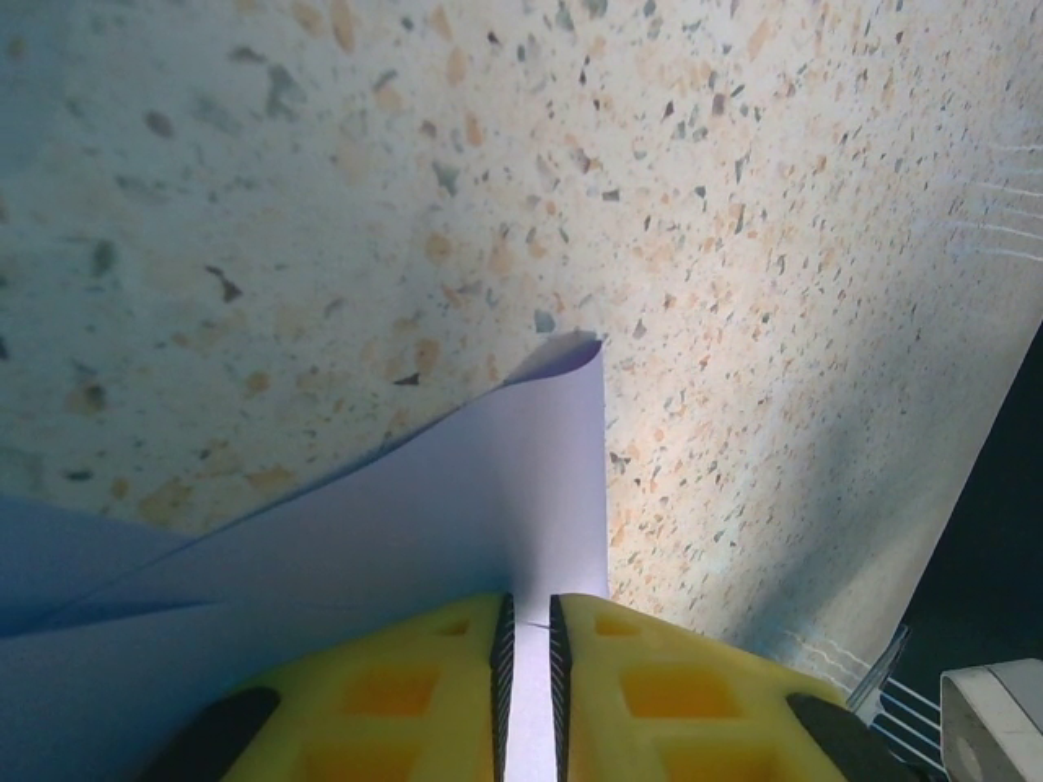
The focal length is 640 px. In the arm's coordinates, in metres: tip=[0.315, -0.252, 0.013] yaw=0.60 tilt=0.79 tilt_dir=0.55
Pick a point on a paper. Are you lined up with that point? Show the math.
Paper: pixel (491, 489)
Spot straight below the gripper: (517, 612)
Error right in the image ≈ -0.005 m
Error up in the image ≈ 0.025 m
Image right, in the arm's axes = (cos(yaw), sin(yaw)) = (cos(0.60), sin(0.60)) = (0.825, 0.565)
Image up, in the arm's axes = (-sin(yaw), cos(yaw)) = (-0.565, 0.825)
Move = error right × image right + error up × image up = -0.005 × (0.825, 0.565) + 0.025 × (-0.565, 0.825) = (-0.018, 0.018) m
Goal = tip + move = (0.315, -0.252) + (-0.018, 0.018) = (0.297, -0.234) m
Length of the move = √((-0.018)² + 0.018²) = 0.025 m
Lined up (within 0.02 m)? 0.025 ≥ 0.02, so no
